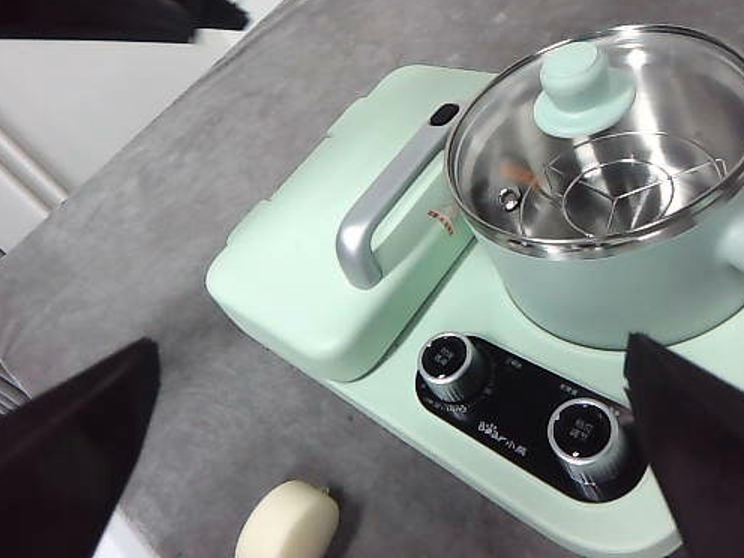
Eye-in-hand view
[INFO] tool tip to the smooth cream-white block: 31 cm
